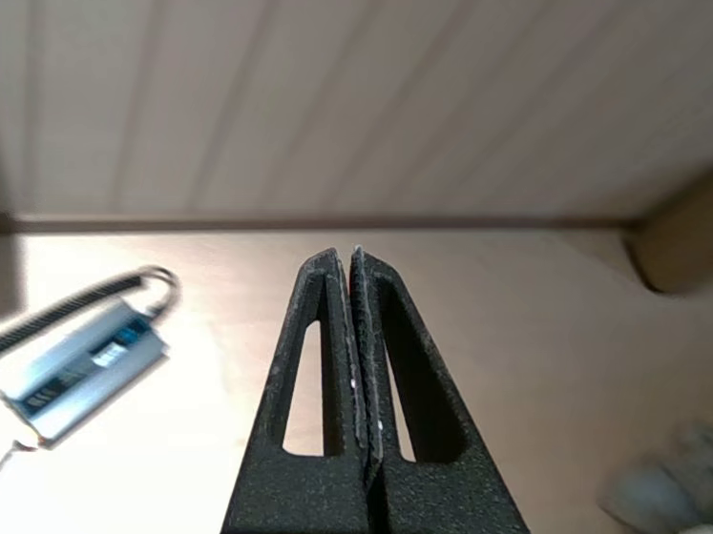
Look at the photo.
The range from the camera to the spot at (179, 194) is 94 cm.
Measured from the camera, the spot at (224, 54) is 73 cm away.
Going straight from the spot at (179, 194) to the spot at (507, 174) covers 57 cm.
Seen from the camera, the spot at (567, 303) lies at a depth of 127 cm.
